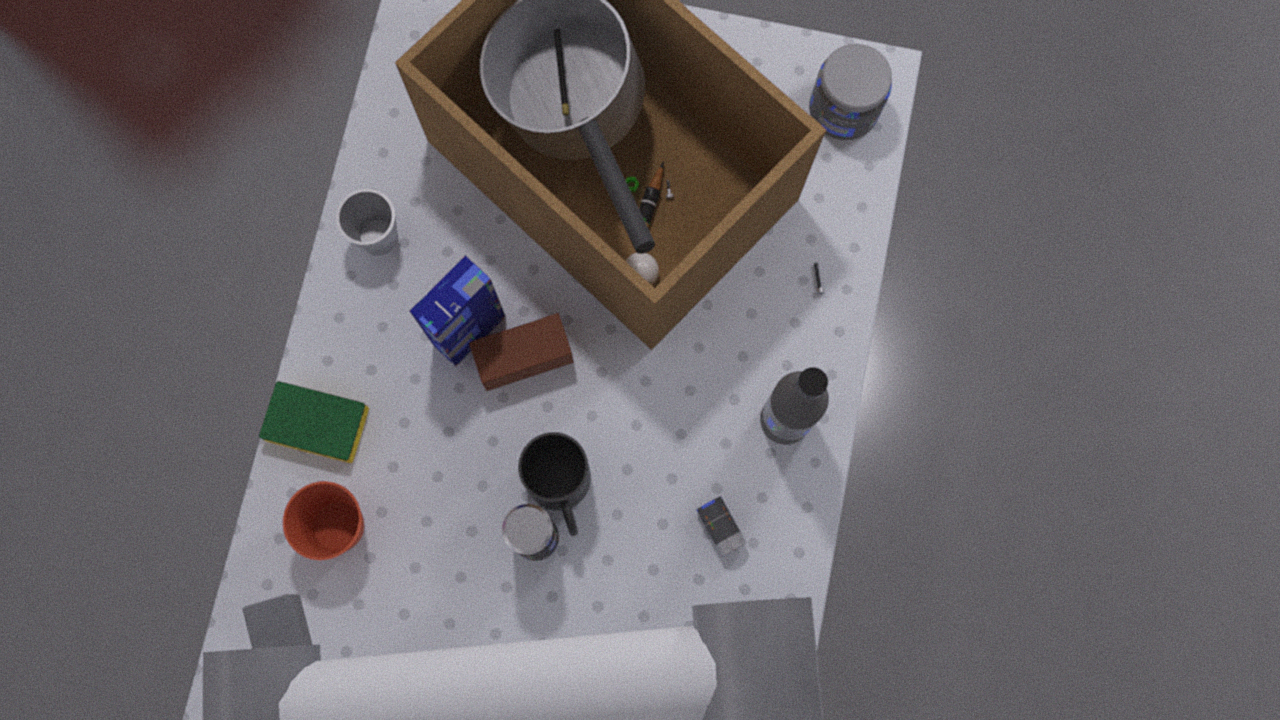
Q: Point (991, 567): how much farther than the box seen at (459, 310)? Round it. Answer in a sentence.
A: From the camera, point (991, 567) is more distant than the box seen at (459, 310) by 84 cm.
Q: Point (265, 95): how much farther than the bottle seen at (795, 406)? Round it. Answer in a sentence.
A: From the camera, point (265, 95) is more distant than the bottle seen at (795, 406) by 104 cm.
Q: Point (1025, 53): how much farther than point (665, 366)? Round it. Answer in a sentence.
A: From the camera, point (1025, 53) is more distant than point (665, 366) by 88 cm.
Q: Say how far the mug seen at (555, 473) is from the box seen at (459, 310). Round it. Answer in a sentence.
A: The distance of the mug seen at (555, 473) from the box seen at (459, 310) is about 24 cm.
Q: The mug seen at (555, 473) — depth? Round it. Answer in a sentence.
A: By my estimate, the mug seen at (555, 473) is 145 cm from the camera.
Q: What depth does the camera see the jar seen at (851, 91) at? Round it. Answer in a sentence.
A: The jar seen at (851, 91) has a depth from the camera of 146 cm.
